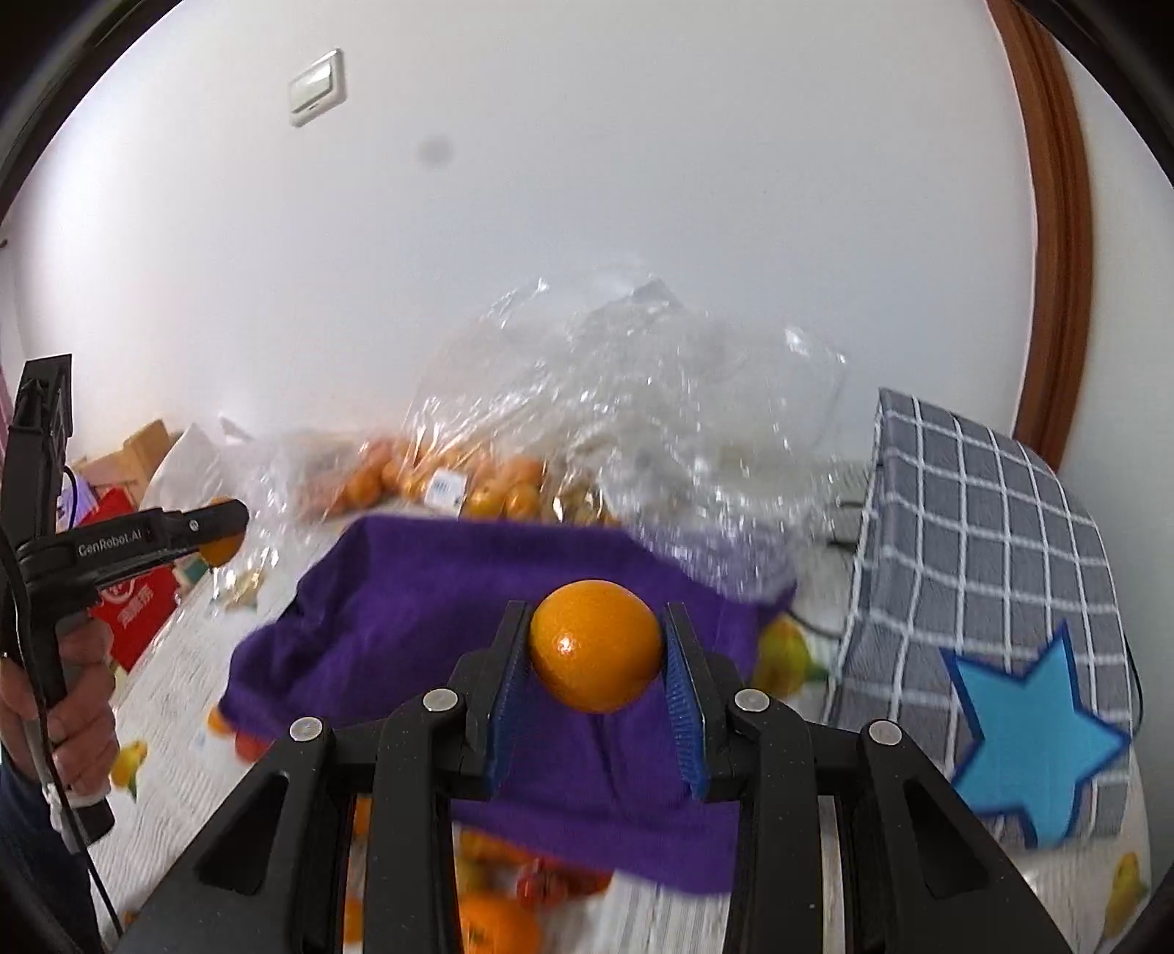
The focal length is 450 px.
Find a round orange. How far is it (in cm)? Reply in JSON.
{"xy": [596, 647], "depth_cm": 10.0}
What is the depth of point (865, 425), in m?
0.418
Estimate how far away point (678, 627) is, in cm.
10.3
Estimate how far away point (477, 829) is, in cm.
18.1
